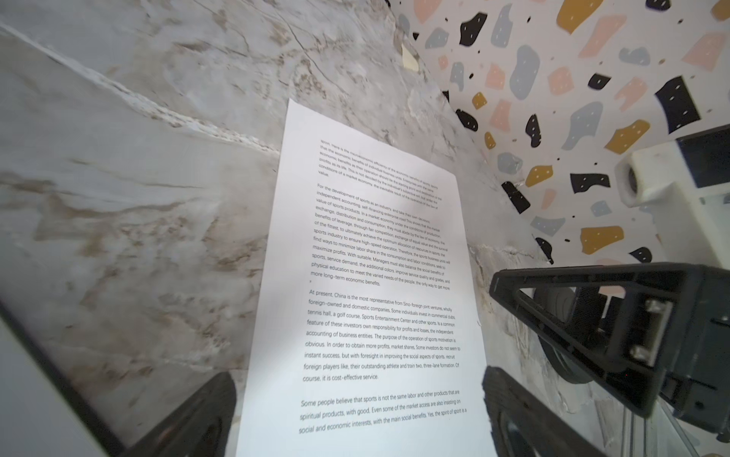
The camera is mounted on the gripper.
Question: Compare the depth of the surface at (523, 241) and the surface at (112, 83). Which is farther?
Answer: The surface at (523, 241)

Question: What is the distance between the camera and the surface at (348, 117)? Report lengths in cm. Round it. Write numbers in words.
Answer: Twenty-six centimetres

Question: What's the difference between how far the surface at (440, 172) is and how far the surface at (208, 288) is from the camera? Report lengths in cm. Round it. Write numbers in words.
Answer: Sixteen centimetres

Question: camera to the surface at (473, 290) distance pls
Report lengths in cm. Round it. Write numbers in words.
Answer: Twenty-seven centimetres

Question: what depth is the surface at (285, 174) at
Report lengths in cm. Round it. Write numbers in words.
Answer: Twenty centimetres

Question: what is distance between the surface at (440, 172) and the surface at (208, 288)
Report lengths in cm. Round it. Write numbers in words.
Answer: Twenty-seven centimetres

